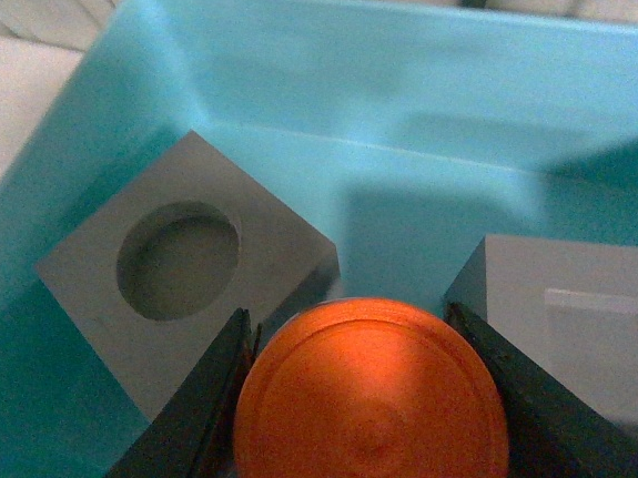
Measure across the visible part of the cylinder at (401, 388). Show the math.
Physical span ≈ 4.4 cm
Edges: (242, 388), (496, 388)
Span in pixels = 496 - 242 = 254 px
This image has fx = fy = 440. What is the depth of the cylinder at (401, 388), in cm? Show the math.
Distance from the camera = focal length * physical span / span in pixels = 440 * 4.4 / 254 = 7.6 cm
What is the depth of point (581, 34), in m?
0.183
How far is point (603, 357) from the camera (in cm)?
14.5
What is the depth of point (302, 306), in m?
0.173
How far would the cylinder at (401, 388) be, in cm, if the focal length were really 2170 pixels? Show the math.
Distance from the camera = focal length * physical span / span in pixels = 2170 * 4.4 / 254 = 37.6 cm
